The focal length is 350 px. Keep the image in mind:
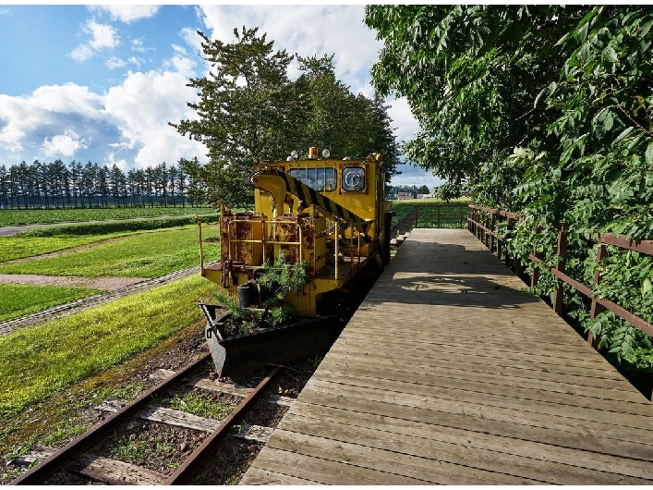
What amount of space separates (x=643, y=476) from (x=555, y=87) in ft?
11.6

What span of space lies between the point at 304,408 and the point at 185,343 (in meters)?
4.58

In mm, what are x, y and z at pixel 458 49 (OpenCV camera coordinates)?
(1889, -2794, 5034)

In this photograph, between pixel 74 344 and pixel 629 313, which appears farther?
pixel 74 344

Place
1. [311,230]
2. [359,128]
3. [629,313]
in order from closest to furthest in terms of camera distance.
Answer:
1. [629,313]
2. [311,230]
3. [359,128]

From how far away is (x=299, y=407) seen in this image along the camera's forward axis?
284 cm

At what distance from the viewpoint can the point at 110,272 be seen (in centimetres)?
1416

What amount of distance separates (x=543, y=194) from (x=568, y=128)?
88cm

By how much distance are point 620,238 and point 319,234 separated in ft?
12.9

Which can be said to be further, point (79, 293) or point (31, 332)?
point (79, 293)

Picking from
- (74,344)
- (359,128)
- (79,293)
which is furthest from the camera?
(359,128)

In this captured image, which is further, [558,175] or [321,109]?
[321,109]

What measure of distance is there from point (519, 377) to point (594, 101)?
2769mm

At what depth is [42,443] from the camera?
13.0ft

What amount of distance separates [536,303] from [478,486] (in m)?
4.22

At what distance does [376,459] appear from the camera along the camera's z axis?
2251 millimetres

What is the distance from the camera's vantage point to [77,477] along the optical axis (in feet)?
11.4

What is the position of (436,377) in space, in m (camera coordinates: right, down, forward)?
(1.01, 1.22, 3.25)

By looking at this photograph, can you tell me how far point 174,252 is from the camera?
61.4 ft

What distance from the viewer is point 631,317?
3143 mm

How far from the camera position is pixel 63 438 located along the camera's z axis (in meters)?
4.02

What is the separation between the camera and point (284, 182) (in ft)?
18.7

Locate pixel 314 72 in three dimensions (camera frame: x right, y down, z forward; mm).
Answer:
(-980, -14071, 28854)
